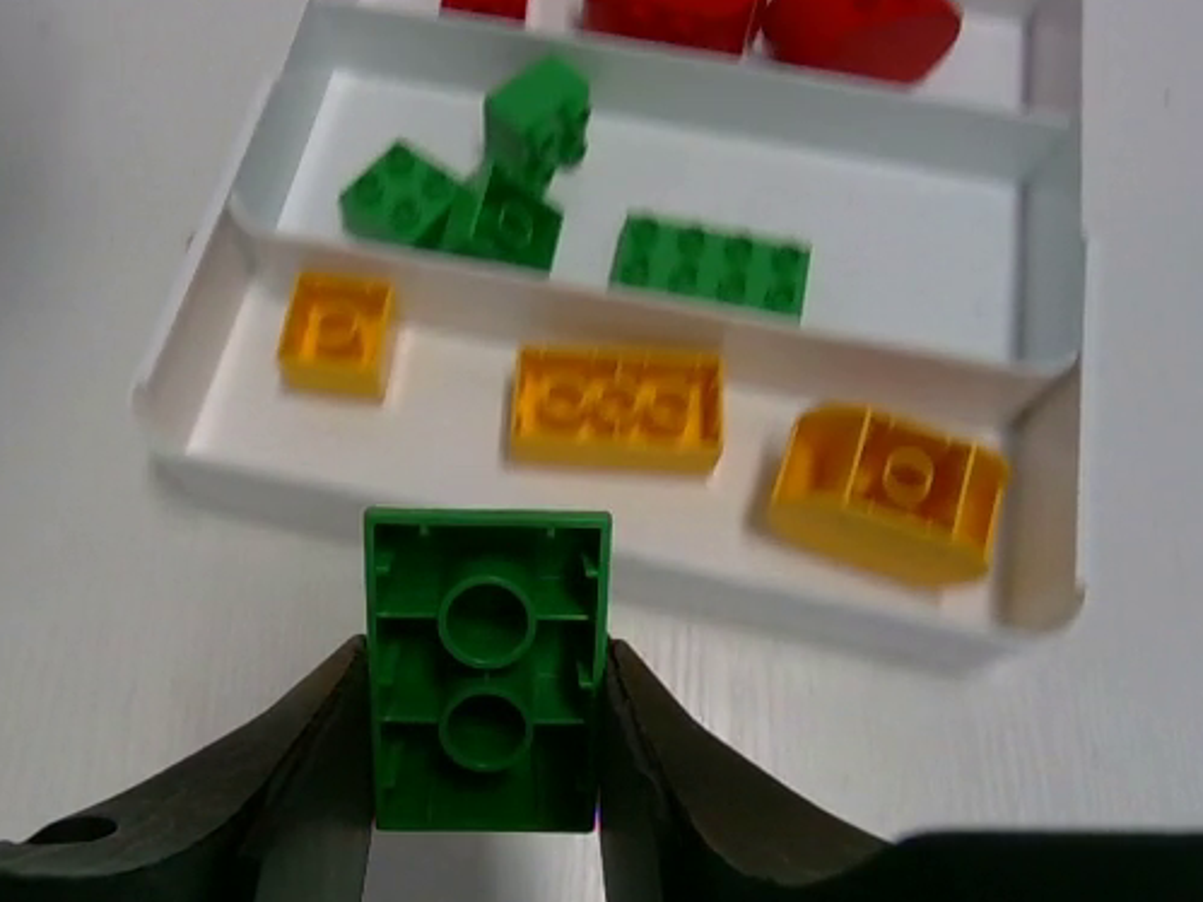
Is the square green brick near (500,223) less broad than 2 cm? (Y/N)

N

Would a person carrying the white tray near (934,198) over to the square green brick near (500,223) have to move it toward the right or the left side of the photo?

left

